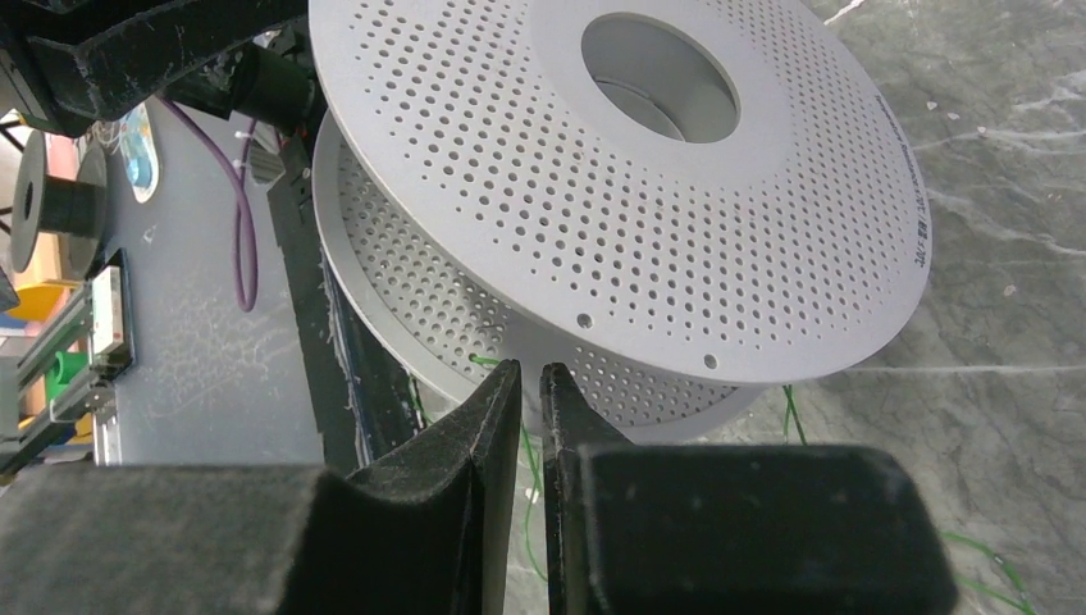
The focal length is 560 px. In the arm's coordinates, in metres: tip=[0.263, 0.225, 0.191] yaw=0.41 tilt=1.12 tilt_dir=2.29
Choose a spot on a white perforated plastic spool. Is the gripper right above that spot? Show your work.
White perforated plastic spool: pixel (439, 320)
Spot straight below the gripper: (594, 378)
Offset right in the picture ≈ -0.037 m
Offset up in the picture ≈ 0.017 m
Picture right, in the arm's axes = (cos(yaw), sin(yaw)) = (cos(0.41), sin(0.41)) = (0.917, 0.399)
Picture up, in the arm's axes = (-sin(yaw), cos(yaw)) = (-0.399, 0.917)
Move = offset right × picture right + offset up × picture up = -0.037 × (0.917, 0.399) + 0.017 × (-0.399, 0.917) = (-0.041, 0.001) m
New position = tip + move = (0.263, 0.225) + (-0.041, 0.001) = (0.222, 0.226) m
Length of the move = √((-0.041)² + 0.001²) = 0.041 m
Lined up (within 0.02 m)? 0.041 ≥ 0.02, so no
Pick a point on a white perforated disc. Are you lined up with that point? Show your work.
White perforated disc: pixel (643, 156)
Spot straight below the gripper: (594, 378)
Offset right in the picture ≈ 0.035 m
Offset up in the picture ≈ 0.052 m
Picture right, in the arm's axes = (cos(yaw), sin(yaw)) = (cos(0.41), sin(0.41)) = (0.917, 0.399)
Picture up, in the arm's axes = (-sin(yaw), cos(yaw)) = (-0.399, 0.917)
Move = offset right × picture right + offset up × picture up = 0.035 × (0.917, 0.399) + 0.052 × (-0.399, 0.917) = (0.011, 0.062) m
New position = tip + move = (0.263, 0.225) + (0.011, 0.062) = (0.274, 0.287) m
Length of the move = √(0.011² + 0.062²) = 0.063 m
Lined up (within 0.02 m)? 0.063 ≥ 0.02, so no
